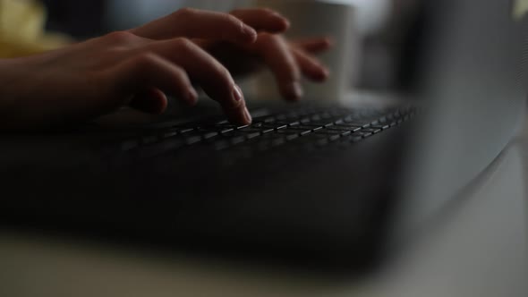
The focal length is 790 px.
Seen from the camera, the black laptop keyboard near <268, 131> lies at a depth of 0.486 meters.
